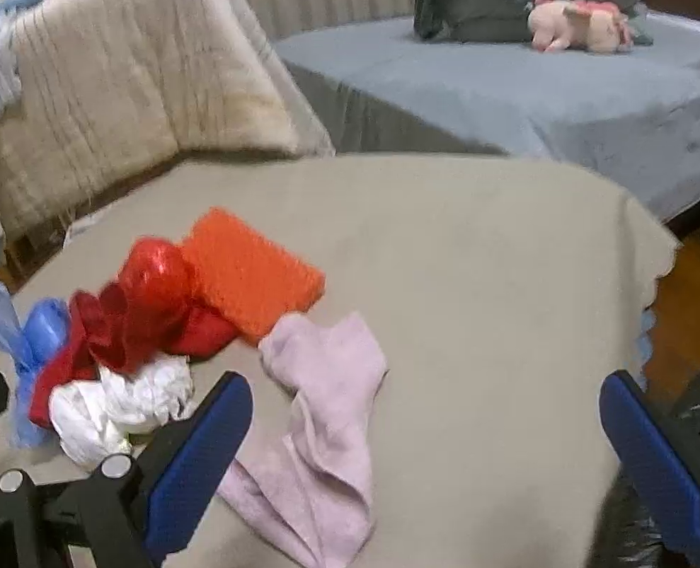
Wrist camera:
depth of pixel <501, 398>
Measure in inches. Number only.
7.9

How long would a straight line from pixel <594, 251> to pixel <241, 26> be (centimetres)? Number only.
44.7

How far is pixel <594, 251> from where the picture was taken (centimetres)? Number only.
26.6

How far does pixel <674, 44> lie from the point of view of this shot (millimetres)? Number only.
951

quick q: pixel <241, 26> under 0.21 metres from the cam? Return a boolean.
false

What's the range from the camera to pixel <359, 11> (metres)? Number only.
2.224

